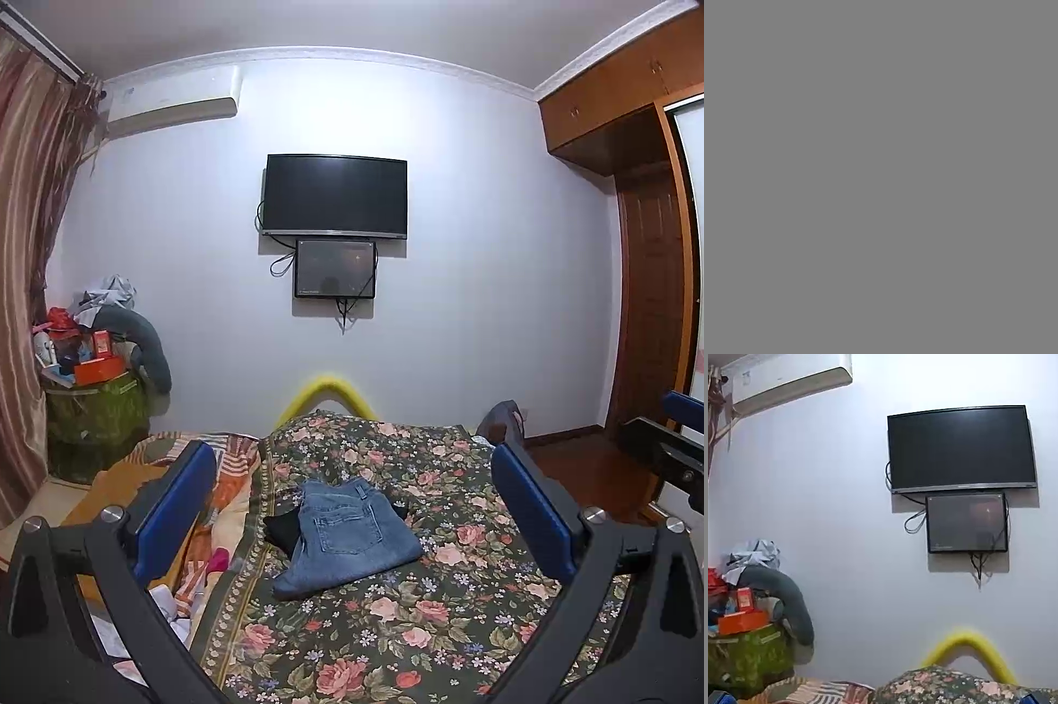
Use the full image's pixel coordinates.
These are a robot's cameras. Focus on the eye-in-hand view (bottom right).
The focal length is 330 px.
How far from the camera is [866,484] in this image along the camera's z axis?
182.8 cm

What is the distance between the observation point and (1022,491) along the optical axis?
1.581 metres

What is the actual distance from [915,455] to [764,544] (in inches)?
39.98

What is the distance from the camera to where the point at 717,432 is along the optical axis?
2.192 meters

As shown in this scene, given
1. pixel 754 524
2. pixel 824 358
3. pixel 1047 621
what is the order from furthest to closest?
pixel 754 524, pixel 824 358, pixel 1047 621

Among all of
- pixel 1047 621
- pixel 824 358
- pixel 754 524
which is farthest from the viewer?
pixel 754 524

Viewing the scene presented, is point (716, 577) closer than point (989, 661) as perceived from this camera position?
No

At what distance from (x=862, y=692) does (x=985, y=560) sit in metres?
0.898

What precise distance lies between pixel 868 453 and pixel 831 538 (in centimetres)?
52.9

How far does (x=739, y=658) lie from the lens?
1482 millimetres

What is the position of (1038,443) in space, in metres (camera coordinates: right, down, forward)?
(0.793, -0.479, 1.565)

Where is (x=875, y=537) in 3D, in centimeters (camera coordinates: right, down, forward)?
(-4.2, 4.8, 179.6)

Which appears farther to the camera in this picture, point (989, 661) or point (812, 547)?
point (812, 547)

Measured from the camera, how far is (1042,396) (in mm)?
1563

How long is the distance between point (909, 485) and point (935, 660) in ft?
3.015

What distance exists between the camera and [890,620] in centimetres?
174.1

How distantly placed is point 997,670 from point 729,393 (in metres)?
2.574

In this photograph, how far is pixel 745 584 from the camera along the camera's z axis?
1.725 meters

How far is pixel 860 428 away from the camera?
73.34 inches

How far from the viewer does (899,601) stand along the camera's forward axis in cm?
173.2

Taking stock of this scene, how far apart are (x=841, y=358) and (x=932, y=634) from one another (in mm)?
1648

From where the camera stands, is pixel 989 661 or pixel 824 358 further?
pixel 824 358

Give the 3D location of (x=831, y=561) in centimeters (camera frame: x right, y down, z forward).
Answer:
(-29.0, 18.1, 186.1)
